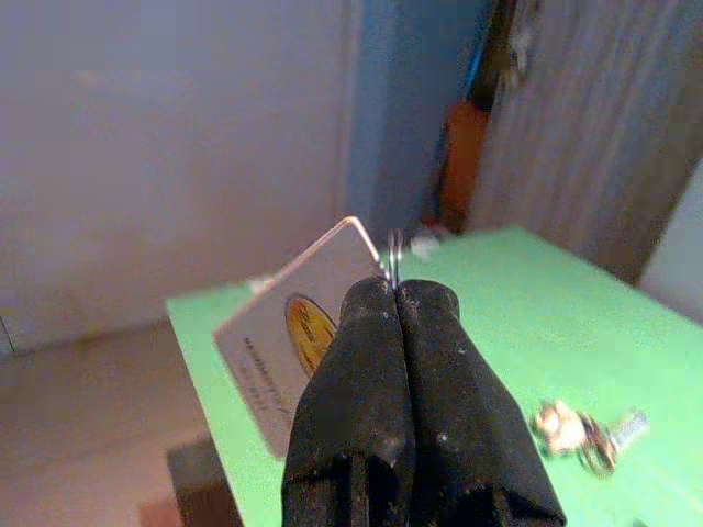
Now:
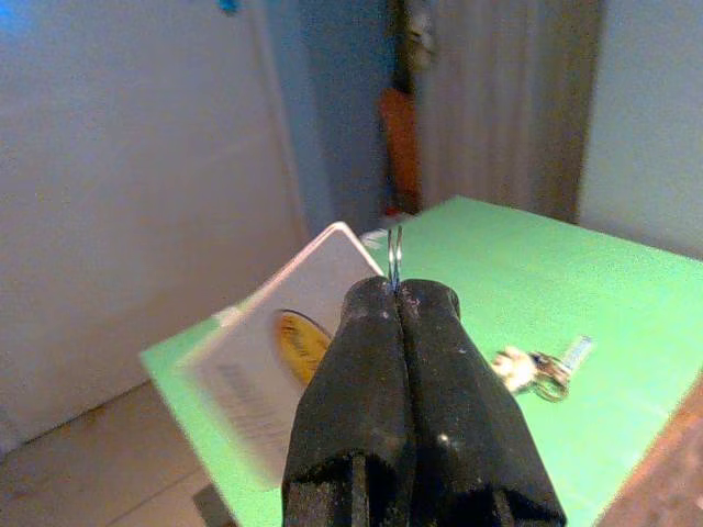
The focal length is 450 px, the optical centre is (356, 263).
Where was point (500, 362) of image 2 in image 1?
[547, 417]
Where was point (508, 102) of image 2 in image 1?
[590, 145]
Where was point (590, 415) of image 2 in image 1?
[637, 503]
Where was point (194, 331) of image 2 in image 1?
[224, 294]
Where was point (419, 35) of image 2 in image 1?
[516, 54]
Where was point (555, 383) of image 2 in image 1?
[601, 454]
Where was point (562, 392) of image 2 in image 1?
[608, 466]
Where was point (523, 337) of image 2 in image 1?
[572, 396]
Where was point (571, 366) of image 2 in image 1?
[622, 441]
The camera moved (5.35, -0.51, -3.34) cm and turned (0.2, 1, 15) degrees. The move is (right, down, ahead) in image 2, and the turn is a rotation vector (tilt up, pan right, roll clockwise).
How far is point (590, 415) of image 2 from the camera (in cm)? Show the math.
Same point in image 1: (637, 503)
Lens distortion: small
With the camera's turn undone = (637, 503) rotated by (-0.2, -1, -15) degrees = (679, 423)
Shift in x = 679 - 590 = 89 px
Pixels from centre = 679 - 356 = 323 px
Depth = (focal length × move right - pixels from centre × move ahead) / shift = (450 × 5.35 - 323 × (-3.34)) / 89 = (2407.5 - (-1078.82)) / 89 = 3486.32 / 89 = 39.2 cm
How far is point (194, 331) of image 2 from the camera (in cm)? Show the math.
Same point in image 1: (224, 294)
Lens distortion: small
With the camera's turn undone = (224, 294) rotated by (-0.2, -1, -15) degrees = (228, 330)
Shift in x = 228 - 194 = 34 px
Pixels from centre = 228 - 356 = -128 px
Depth = (focal length × move right - pixels from centre × move ahead) / shift = (450 × 5.35 - (-128) × (-3.34)) / 34 = (2407.5 - 427.52) / 34 = 1979.98 / 34 = 58.2 cm
